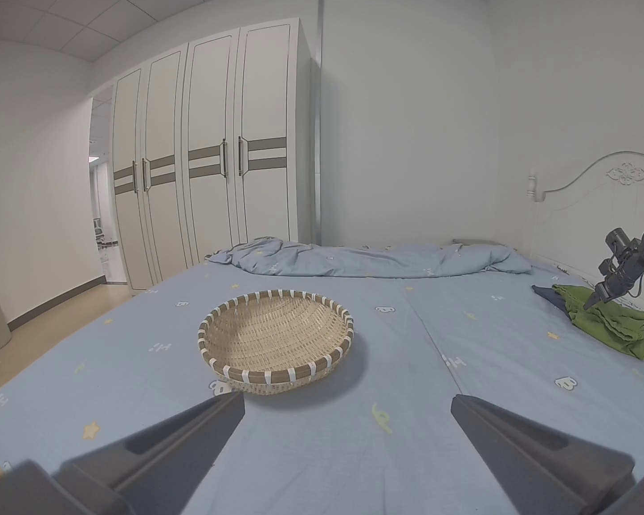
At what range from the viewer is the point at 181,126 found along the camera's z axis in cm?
133.7

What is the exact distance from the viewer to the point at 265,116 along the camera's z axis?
1282 mm

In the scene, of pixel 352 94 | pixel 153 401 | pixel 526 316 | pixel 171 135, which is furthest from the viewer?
pixel 352 94

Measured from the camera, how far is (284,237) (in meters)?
1.450

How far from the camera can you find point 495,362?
13.12 inches

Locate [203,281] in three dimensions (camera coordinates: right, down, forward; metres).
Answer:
(-0.476, 0.086, 0.874)

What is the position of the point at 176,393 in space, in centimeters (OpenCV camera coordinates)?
(-24.9, 21.6, 31.0)

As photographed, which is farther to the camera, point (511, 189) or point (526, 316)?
point (511, 189)

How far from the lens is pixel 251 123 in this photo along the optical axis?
4.261ft

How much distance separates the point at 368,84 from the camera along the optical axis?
1.604 metres

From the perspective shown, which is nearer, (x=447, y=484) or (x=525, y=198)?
(x=447, y=484)

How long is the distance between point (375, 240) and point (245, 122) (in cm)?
129.1

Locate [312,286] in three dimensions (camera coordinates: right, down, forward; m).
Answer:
(-0.033, 0.097, 0.775)

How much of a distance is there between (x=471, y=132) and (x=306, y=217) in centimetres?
154.2

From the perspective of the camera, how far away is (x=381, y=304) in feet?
2.034

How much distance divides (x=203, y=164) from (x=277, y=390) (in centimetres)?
153.5

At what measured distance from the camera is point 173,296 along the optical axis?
28.54 inches

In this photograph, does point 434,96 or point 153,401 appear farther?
point 434,96

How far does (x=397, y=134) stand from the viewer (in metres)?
1.675

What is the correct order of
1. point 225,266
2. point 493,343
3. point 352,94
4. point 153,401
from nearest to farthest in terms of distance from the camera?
point 153,401
point 493,343
point 225,266
point 352,94

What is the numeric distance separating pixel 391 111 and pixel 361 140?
0.344 metres

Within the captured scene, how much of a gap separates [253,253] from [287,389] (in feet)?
2.761

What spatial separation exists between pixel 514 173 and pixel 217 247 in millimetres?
2231
